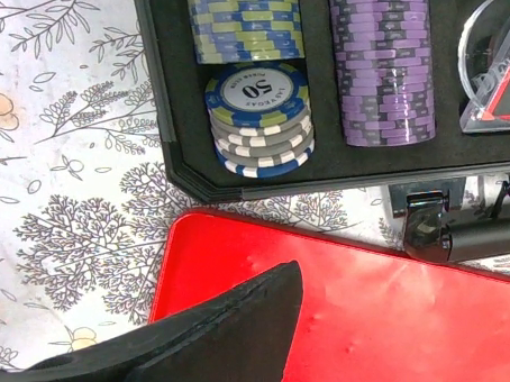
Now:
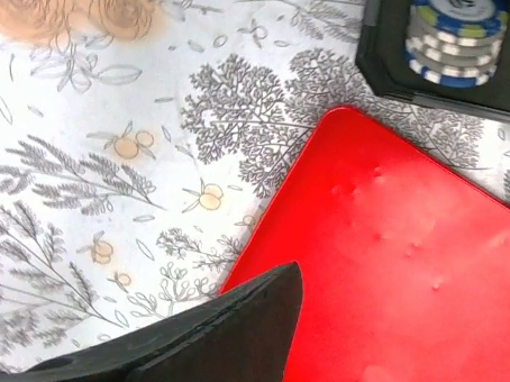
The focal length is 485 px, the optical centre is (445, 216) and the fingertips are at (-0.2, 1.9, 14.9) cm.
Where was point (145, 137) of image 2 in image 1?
out of view
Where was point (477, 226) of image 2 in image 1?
[369, 279]
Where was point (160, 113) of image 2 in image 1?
out of view
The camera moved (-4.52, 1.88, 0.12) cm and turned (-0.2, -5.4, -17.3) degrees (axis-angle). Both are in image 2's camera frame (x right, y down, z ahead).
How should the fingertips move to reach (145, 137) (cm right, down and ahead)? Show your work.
In image 1: out of view, so can't triangulate
Estimated depth ≈ 24.6 cm
Right of the camera ≈ -15.4 cm
Down from the camera ≈ -4.0 cm
From the fingertips = (right, down, depth) - fingertips = (-15.4, -4.0, 24.6) - (-0.2, 1.9, 14.9) = (-15.2, -5.9, 9.7) cm
Between the fingers? no
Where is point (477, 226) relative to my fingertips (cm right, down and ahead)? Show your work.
In image 1: (369, 279)
Lens distortion: small
Corrected for the turn = (369, 279) rotated by (0.2, 5.4, 17.3) degrees = (400, 258)
Disparity in x = 400 - 477 = -77 px
Pixels from centre = 400 - 445 = -45 px
Depth = (focal length · move right - pixels from centre · move ahead) / disparity = (485 · (-4.52) - (-45) · 0.12) / (-77) = (-2192.2 - (-5.4)) / (-77) = -2186.8 / (-77) = 28.4 cm
Right of the camera = (x - centre x) · depth / focal length = (477 - 445) · 28.4 / 485 = 1.9 cm
Down from the camera = (y - centre y) · depth / focal length = (226 - 216) · 28.4 / 485 = 0.6 cm
From the fingertips = (right, down, depth) - fingertips = (1.9, 0.6, 28.4) - (-0.2, 1.9, 14.9) = (2.1, -1.3, 13.5) cm
Between the fingers? no
